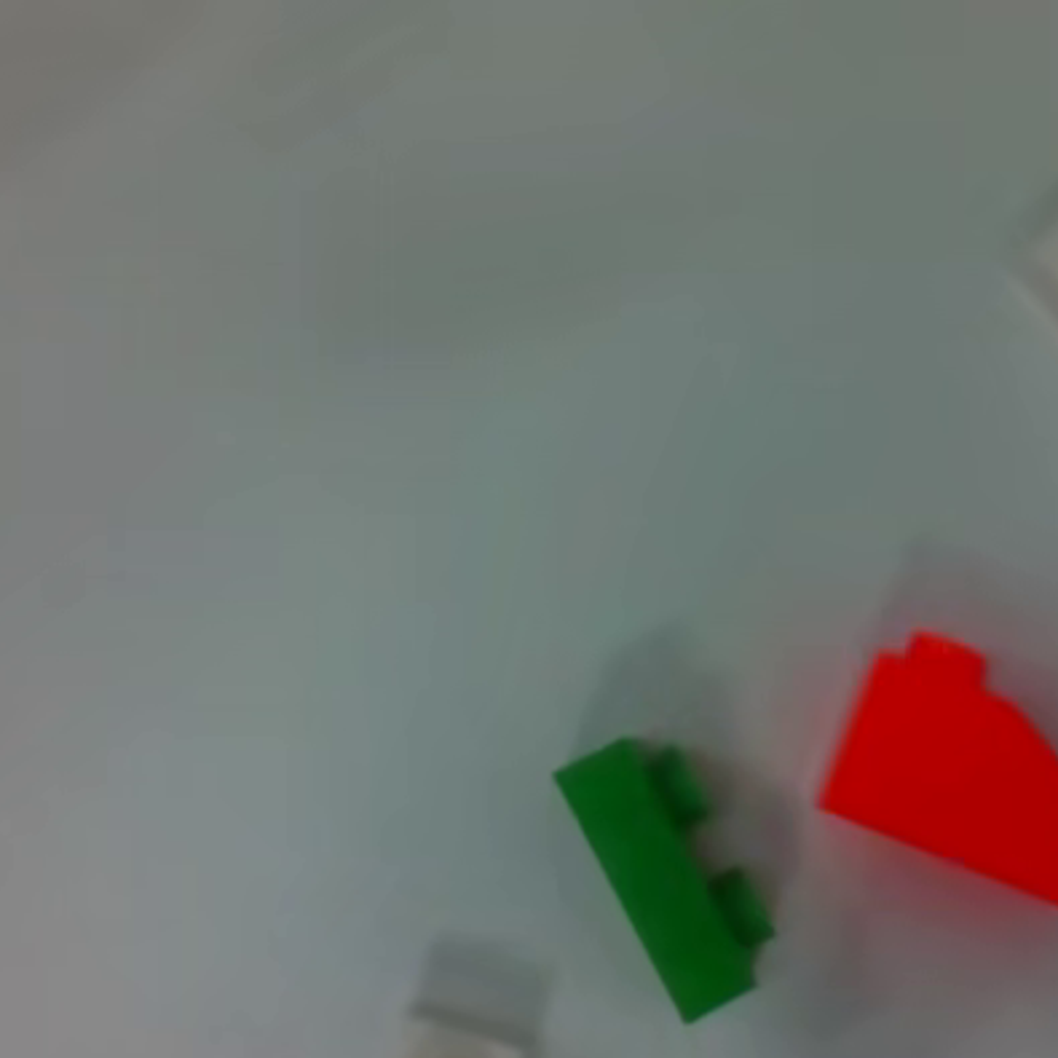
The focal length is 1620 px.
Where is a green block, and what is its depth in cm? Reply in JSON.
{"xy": [636, 802], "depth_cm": 18.5}
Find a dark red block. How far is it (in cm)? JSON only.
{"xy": [946, 770], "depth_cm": 18.5}
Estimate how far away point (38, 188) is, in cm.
20.4
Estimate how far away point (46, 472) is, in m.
0.202
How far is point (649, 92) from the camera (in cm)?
20.0
